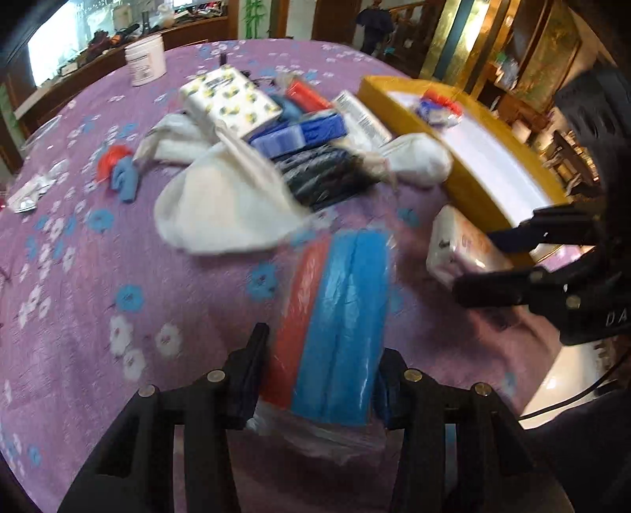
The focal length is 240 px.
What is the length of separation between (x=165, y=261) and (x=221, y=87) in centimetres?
14.0

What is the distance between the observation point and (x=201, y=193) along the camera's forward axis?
11.6 centimetres

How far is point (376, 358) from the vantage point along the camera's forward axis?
0.278ft

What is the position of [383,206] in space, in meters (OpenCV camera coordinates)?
(0.056, -0.048, 0.188)

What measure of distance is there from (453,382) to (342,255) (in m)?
0.112

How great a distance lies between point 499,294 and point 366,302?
0.233ft

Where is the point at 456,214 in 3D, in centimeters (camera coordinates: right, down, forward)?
(8.6, -3.1, 12.6)

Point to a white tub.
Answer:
(145, 59)

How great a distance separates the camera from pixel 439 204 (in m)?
0.200

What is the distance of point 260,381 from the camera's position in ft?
0.298

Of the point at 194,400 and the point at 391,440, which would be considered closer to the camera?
the point at 194,400

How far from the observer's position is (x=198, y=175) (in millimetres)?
116

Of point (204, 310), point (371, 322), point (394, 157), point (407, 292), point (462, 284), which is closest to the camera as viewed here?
point (371, 322)

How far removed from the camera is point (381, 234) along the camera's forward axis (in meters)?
0.108

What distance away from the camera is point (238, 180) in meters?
0.126

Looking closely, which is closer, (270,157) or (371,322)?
(371,322)

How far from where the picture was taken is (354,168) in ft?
0.524

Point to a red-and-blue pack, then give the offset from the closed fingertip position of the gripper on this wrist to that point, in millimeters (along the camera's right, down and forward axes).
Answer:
[339,316], offset (10, -15, -39)

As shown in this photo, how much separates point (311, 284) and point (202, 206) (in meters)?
0.071
